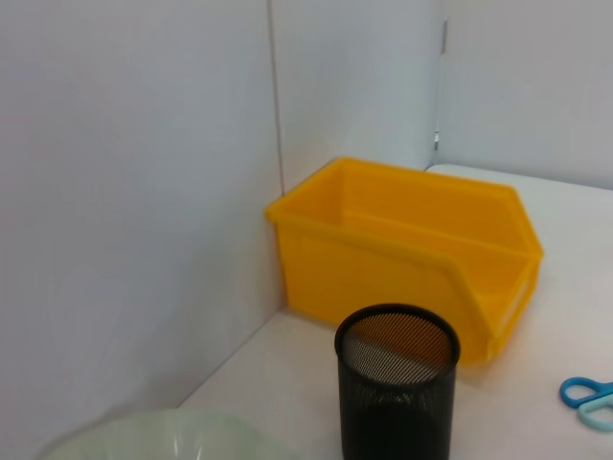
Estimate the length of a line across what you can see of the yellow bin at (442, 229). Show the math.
Real size ≈ 25.6 cm
Opposite edges: (267, 209), (533, 289)
Size in pixels = sqrt((533 - 267)^2 + (289 - 209)^2) = 278 px
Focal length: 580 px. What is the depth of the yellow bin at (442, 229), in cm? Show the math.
Depth = focal length * real size / size in pixels = 580 * 25.6 / 278 = 53.4 cm
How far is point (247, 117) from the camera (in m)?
0.48
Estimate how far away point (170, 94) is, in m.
0.40
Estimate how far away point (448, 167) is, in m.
0.88
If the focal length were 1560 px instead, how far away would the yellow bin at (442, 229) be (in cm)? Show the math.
Depth = focal length * real size / size in pixels = 1560 * 25.6 / 278 = 143.7 cm
